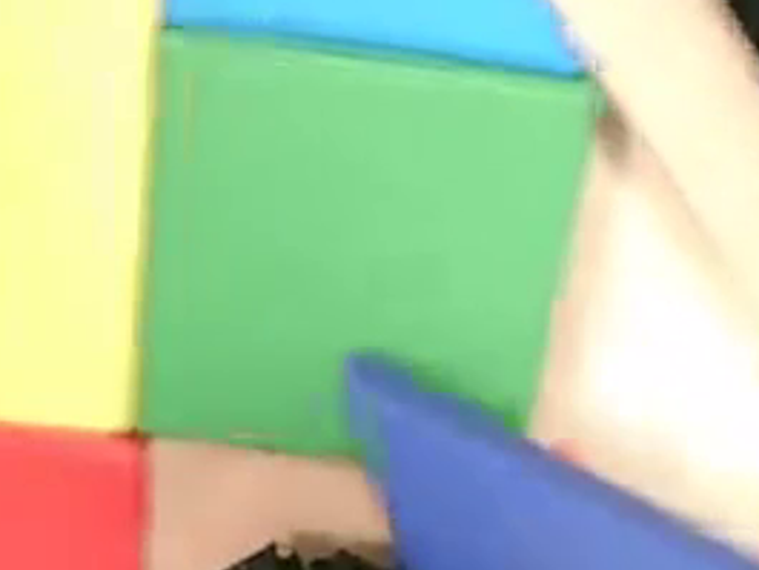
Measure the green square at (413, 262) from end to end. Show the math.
Physical span ≈ 3.7 cm
Edges: (149, 229), (558, 281)
Span in pixels = √((558 - 149)² + (281 - 229)²) = 412 px
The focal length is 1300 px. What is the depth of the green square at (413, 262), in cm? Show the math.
Depth = focal length · physical span / span in pixels = 1300 · 3.7 / 412 = 11.7 cm
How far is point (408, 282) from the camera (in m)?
0.116
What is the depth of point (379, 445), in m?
0.120
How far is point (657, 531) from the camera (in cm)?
12.3
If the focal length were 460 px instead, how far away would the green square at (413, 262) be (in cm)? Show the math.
Depth = focal length · physical span / span in pixels = 460 · 3.7 / 412 = 4.1 cm
